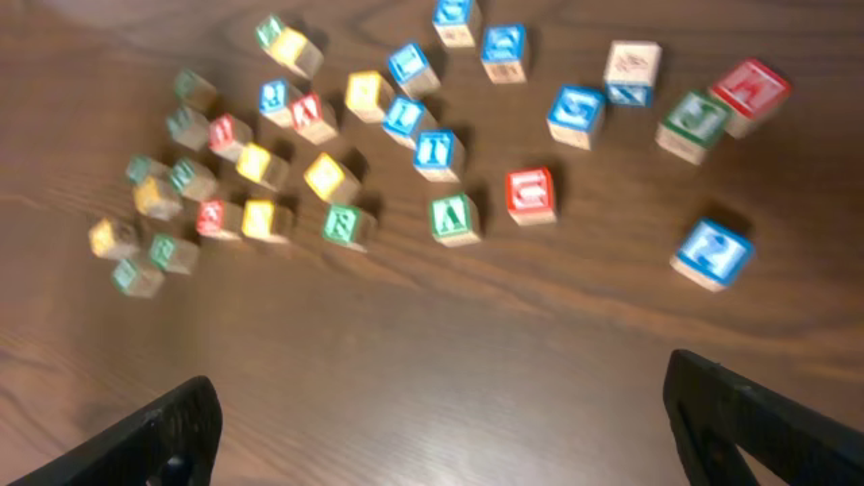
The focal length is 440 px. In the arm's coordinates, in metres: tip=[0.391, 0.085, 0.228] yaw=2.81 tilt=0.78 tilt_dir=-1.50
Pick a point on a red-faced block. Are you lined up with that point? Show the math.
Red-faced block: pixel (529, 182)
Spot straight below the gripper: (550, 376)
Error right in the image ≈ -0.002 m
Error up in the image ≈ 0.131 m
Image right, in the arm's axes = (cos(yaw), sin(yaw)) = (cos(2.81), sin(2.81)) = (-0.946, 0.326)
Image up, in the arm's axes = (-sin(yaw), cos(yaw)) = (-0.326, -0.946)
Move = error right * image right + error up * image up = -0.002 * (-0.946, 0.326) + 0.131 * (-0.326, -0.946) = (-0.041, -0.125) m
Target = tip + move = (0.391, 0.085) + (-0.041, -0.125) = (0.350, -0.040) m
Length of the move = sqrt((-0.041)^2 + (-0.125)^2) = 0.132 m
Lined up (within 0.02 m)? 0.132 >= 0.02, so no
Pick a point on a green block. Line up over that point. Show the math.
Green block: pixel (697, 119)
Spot straight below the gripper: (550, 376)
Error right in the image ≈ 0.105 m
Error up in the image ≈ 0.159 m
Image right, in the arm's axes = (cos(yaw), sin(yaw)) = (cos(2.81), sin(2.81)) = (-0.946, 0.326)
Image up, in the arm's axes = (-sin(yaw), cos(yaw)) = (-0.326, -0.946)
Move = error right * image right + error up * image up = 0.105 * (-0.946, 0.326) + 0.159 * (-0.326, -0.946) = (-0.151, -0.116) m
Target = tip + move = (0.391, 0.085) + (-0.151, -0.116) = (0.240, -0.031) m
Length of the move = sqrt((-0.151)^2 + (-0.116)^2) = 0.190 m
Lined up already (within 0.02 m)? 0.190 >= 0.02, so no
